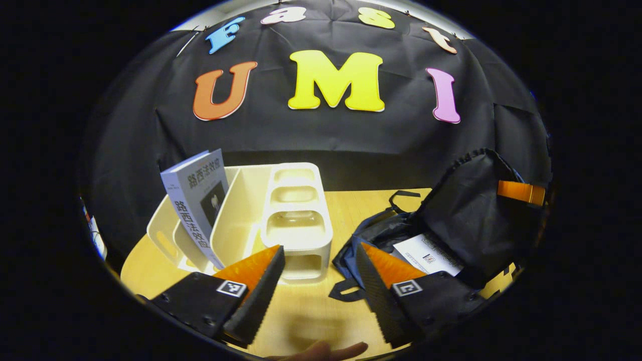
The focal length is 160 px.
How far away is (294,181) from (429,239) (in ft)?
1.126

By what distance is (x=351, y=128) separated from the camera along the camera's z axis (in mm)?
518

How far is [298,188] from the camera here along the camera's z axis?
0.292m

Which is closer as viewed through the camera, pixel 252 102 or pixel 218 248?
pixel 218 248

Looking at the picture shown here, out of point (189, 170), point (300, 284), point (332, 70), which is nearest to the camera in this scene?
point (189, 170)

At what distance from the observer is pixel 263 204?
380 mm

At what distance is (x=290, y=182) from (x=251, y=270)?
232 mm

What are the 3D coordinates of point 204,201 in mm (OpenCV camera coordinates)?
(-192, 35, 211)

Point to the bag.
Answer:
(467, 220)

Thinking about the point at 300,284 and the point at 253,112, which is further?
the point at 253,112

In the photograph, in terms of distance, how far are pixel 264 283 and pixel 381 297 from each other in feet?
0.240

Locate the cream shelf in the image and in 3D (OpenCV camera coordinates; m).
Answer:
[295, 216], at (-0.038, 0.059, 0.238)

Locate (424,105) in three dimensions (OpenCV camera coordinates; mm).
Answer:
(420, -357, 464)

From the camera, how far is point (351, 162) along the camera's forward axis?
0.566m

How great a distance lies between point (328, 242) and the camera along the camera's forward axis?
17.8 centimetres

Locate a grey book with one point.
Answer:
[198,200]

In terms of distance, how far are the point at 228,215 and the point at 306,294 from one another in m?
0.214

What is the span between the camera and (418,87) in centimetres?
42.9

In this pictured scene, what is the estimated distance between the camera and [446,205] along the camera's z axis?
0.790ft

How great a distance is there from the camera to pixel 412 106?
475 mm
